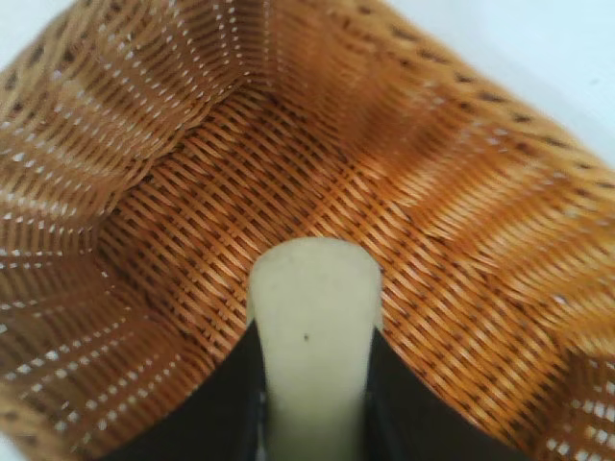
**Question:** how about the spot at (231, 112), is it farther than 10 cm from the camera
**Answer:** yes

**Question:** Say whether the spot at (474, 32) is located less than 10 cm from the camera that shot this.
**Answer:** no

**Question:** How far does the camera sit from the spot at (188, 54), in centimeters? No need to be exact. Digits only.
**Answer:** 20

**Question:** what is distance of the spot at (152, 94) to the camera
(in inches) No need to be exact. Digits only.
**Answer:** 8

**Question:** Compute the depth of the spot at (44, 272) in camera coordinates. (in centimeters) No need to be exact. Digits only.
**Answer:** 20

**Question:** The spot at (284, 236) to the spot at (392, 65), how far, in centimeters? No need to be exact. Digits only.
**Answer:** 9

